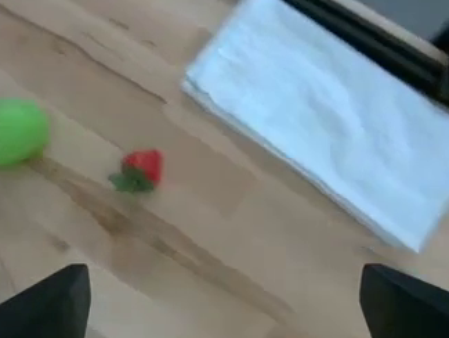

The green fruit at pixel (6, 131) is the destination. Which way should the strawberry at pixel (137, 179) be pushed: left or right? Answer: Left.
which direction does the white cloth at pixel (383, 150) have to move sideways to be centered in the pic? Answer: Left.
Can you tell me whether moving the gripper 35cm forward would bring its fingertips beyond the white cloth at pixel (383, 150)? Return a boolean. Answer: True
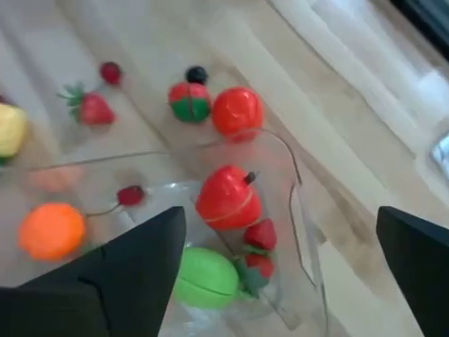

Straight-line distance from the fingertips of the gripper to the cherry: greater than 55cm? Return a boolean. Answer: False
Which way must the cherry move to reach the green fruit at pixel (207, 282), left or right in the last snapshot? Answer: Right.
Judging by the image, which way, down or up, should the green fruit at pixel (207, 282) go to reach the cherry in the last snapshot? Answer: Up.
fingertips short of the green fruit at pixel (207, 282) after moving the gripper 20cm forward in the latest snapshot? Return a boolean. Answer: False
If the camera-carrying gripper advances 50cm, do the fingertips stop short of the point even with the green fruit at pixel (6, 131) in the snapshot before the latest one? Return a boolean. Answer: False
